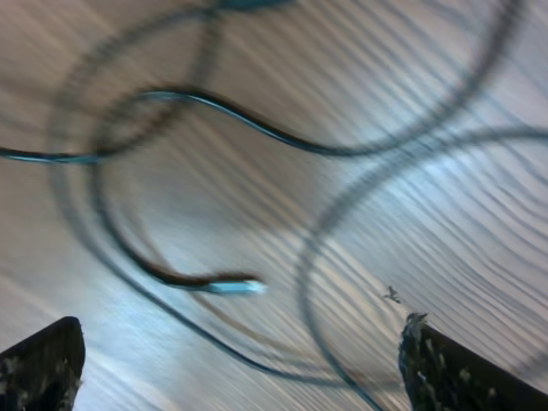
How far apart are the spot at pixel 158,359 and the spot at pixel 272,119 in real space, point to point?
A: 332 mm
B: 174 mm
B
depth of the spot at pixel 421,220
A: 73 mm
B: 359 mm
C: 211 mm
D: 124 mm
C
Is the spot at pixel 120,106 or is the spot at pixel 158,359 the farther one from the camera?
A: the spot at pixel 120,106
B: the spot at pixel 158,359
B
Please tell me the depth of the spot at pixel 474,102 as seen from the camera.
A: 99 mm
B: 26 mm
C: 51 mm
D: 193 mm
D
